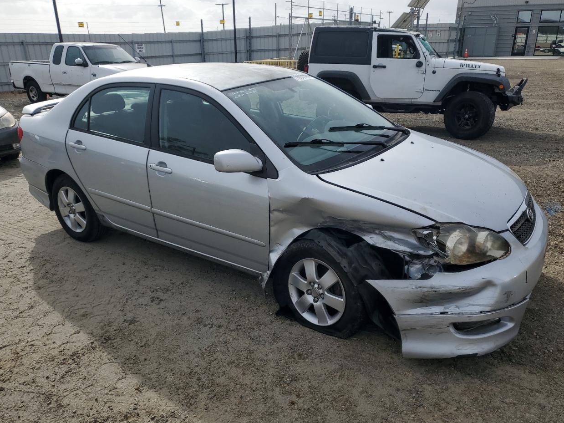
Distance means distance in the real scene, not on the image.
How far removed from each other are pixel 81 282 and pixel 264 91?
2.21 meters

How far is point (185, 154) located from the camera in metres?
3.44

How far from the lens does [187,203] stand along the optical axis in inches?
135

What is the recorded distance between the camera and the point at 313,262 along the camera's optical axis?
2.93 metres

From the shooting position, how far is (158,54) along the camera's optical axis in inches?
929

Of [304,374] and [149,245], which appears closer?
[304,374]

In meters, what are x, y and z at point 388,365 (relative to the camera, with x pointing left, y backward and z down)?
(-0.64, -2.78, 0.93)

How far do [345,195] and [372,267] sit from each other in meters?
0.46

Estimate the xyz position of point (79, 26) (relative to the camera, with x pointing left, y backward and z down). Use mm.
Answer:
(9799, -22344, -8939)

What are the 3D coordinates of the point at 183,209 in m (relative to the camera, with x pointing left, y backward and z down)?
(0.75, -3.48, -0.02)

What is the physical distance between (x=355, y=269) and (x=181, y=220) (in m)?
1.47

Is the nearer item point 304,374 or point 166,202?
point 304,374

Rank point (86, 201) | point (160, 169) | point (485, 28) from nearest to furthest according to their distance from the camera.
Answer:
point (160, 169), point (86, 201), point (485, 28)

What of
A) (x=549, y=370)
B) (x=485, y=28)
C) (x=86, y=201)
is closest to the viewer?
(x=549, y=370)

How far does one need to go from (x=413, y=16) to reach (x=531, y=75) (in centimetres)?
573

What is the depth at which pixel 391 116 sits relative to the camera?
12.2 metres

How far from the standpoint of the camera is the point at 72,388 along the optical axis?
271cm

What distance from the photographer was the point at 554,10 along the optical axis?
3418cm

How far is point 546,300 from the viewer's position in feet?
10.8

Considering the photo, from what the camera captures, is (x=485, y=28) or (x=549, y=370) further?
(x=485, y=28)

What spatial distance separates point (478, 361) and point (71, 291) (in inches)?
121

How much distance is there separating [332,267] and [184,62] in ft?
80.4

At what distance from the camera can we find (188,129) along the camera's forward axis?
136 inches
